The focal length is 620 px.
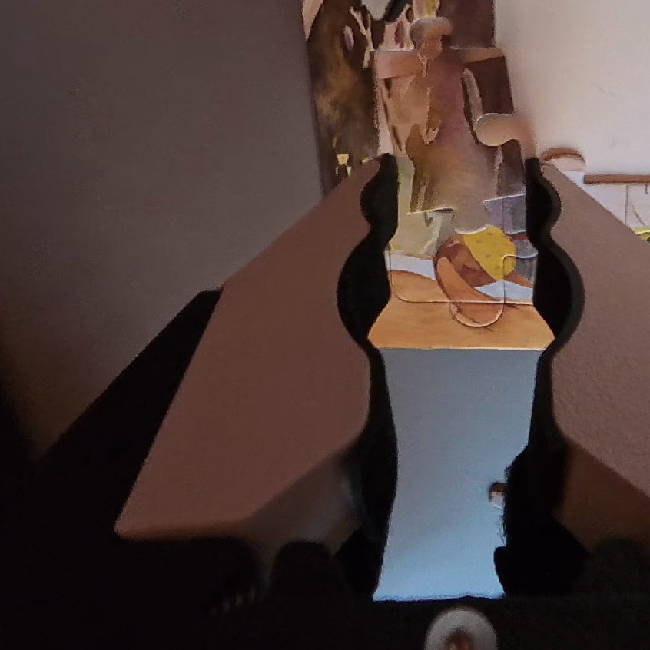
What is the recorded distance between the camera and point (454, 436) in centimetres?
19.2

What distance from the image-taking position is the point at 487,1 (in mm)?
128

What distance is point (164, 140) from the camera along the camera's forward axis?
0.568ft

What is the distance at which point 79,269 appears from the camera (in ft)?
0.663

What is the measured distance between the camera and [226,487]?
0.246 feet

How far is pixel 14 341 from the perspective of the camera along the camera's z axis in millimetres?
223

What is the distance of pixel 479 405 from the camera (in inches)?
7.26
